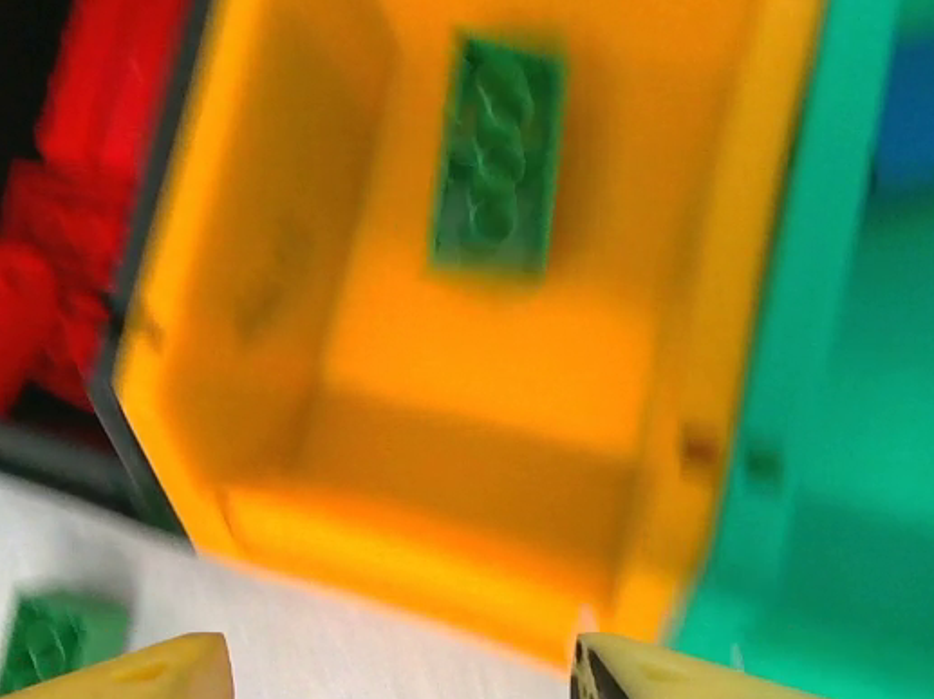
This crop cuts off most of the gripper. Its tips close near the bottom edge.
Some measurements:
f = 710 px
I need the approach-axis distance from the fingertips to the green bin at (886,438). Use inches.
3.5 inches
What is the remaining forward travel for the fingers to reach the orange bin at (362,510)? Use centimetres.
8.9 centimetres
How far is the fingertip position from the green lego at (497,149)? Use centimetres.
14.8 centimetres
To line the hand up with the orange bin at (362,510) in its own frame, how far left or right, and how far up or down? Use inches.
Left by 0.4 inches, then down by 1.4 inches
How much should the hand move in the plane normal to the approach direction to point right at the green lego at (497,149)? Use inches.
Right by 1.1 inches, then up by 1.9 inches
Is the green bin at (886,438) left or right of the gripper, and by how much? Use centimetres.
Right by 12.4 centimetres
